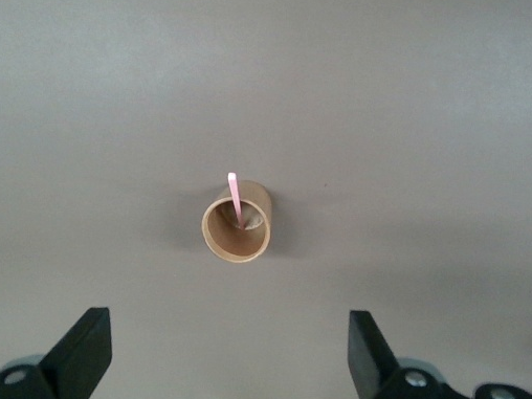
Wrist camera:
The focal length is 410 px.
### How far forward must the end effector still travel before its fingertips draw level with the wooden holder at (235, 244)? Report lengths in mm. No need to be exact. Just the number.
370

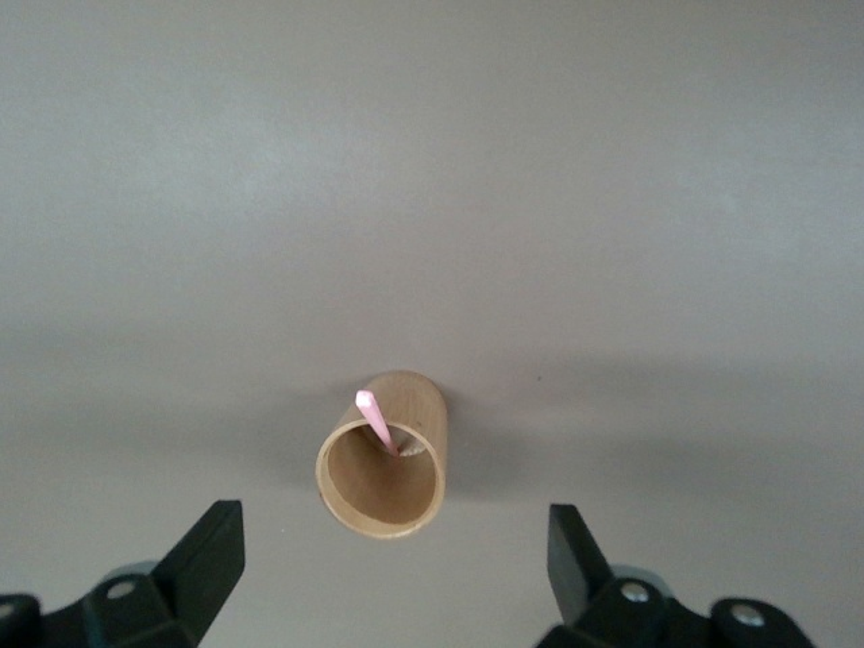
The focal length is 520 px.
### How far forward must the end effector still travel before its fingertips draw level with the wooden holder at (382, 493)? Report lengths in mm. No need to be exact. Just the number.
214

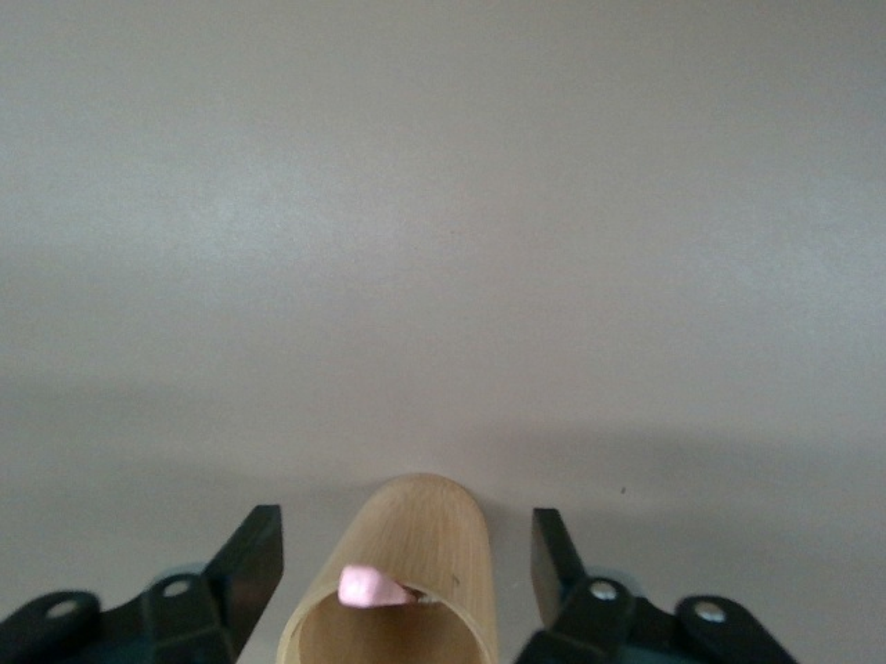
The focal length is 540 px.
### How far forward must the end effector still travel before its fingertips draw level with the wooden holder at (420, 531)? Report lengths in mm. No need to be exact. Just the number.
67

